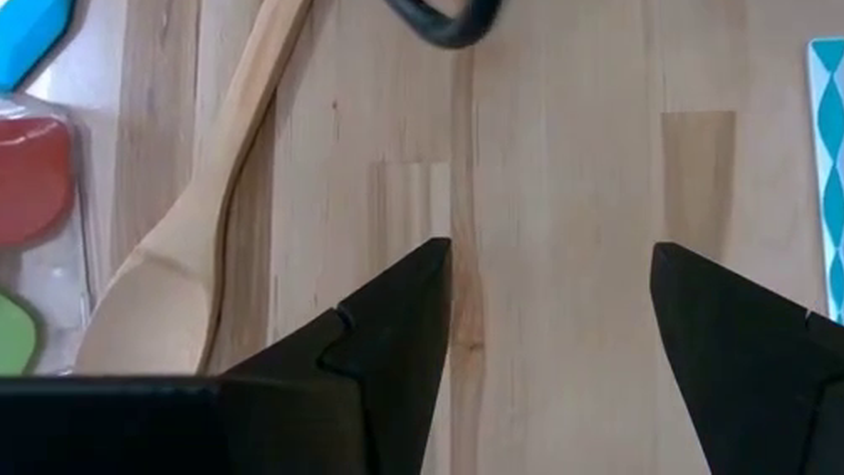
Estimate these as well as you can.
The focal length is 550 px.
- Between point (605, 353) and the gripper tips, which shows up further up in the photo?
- The gripper tips are further up in the photo.
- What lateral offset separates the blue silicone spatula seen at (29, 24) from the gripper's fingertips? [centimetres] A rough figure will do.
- 26 centimetres to the left to line up with the blue silicone spatula seen at (29, 24).
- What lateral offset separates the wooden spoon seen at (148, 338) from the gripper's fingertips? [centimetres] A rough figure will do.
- 18 centimetres to the left to line up with the wooden spoon seen at (148, 338).
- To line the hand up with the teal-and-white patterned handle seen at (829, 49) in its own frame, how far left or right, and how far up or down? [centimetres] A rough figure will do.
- To center the teal-and-white patterned handle seen at (829, 49) on the tool axis, the gripper moves 12 centimetres to the right and 3 centimetres up.
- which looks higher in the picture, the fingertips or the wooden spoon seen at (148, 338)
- The fingertips are higher in the picture.
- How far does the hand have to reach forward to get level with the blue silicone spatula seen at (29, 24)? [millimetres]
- Approximately 198 millimetres.
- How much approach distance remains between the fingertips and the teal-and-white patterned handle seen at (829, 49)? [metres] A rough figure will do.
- About 0.13 metres along the axis.
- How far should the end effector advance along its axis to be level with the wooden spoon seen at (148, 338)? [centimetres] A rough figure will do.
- I'd say 12 centimetres.
